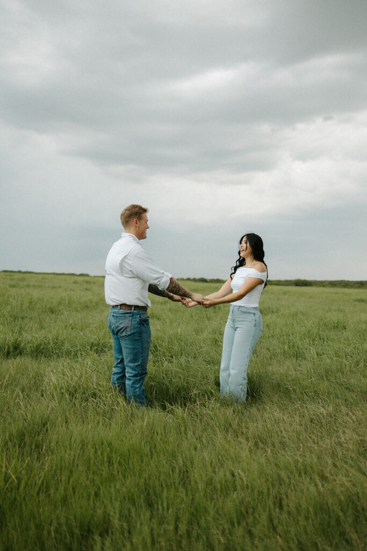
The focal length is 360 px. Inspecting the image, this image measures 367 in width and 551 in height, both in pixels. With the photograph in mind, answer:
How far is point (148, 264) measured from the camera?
420 centimetres

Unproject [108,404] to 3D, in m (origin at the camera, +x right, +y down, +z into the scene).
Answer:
(-0.88, 1.52, 4.29)

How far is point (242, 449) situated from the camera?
332cm

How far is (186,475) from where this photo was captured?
2.97m

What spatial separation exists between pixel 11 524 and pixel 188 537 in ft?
3.96

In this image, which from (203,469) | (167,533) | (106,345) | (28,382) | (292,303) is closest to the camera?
(167,533)

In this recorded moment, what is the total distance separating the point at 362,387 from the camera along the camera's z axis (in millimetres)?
5074

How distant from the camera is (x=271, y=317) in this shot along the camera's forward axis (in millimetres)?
11180

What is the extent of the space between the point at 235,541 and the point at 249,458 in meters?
0.79

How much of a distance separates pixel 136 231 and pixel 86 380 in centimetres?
210

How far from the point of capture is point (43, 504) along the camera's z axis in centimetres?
262

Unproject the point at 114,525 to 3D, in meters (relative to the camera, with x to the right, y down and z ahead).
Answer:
(-0.46, 1.68, 2.45)

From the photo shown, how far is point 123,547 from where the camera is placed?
2320 millimetres

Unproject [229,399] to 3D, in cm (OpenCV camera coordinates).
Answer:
(57, 152, 446)

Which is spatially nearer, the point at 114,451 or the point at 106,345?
the point at 114,451

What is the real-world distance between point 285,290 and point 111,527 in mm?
27523

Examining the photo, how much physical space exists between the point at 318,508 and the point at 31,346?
6.07 m

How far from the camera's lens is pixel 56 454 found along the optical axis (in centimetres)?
316

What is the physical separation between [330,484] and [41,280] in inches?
1115

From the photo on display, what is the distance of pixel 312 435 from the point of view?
3541 millimetres

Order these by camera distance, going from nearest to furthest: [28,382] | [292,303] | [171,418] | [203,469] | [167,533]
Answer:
1. [167,533]
2. [203,469]
3. [171,418]
4. [28,382]
5. [292,303]

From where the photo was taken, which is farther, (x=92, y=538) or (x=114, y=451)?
(x=114, y=451)

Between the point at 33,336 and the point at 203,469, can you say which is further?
the point at 33,336
